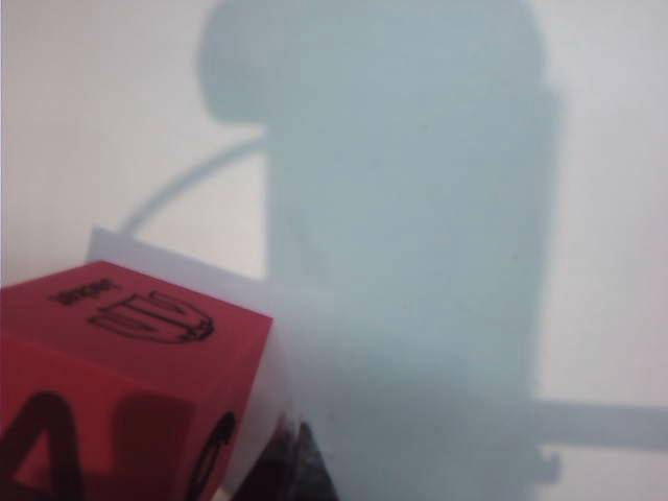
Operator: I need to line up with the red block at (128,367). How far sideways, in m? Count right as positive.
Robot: -0.029
